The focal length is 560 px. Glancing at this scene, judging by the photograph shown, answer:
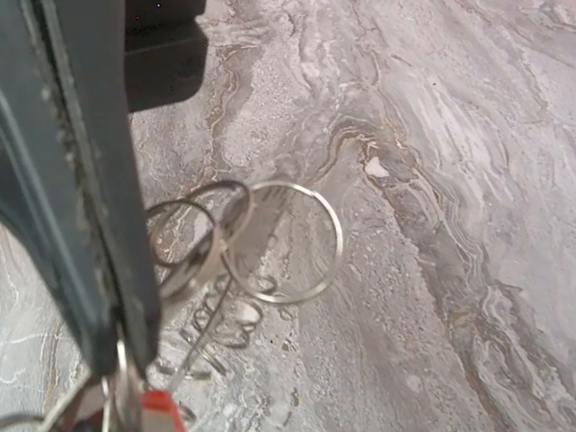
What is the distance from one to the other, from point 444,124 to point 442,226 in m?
0.113

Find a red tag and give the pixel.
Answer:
(164,425)

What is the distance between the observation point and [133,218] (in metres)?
0.074

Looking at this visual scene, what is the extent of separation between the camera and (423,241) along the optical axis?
0.518 metres

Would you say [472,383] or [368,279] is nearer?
[472,383]

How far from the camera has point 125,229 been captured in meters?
0.073

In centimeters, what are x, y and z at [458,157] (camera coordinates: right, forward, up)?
(14.1, 57.3, 5.3)

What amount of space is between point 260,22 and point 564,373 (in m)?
0.403

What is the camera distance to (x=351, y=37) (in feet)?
2.141

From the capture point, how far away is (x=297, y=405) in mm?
426

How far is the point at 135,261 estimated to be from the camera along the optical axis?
0.238 feet

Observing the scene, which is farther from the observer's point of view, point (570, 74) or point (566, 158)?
point (570, 74)

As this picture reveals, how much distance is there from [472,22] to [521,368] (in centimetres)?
36.9

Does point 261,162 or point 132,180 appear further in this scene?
point 261,162

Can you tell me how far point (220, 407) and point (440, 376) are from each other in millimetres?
152

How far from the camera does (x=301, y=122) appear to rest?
0.571 metres

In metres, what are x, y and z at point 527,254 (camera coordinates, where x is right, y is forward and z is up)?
(0.172, 0.526, -0.022)

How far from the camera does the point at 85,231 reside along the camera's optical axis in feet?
0.232
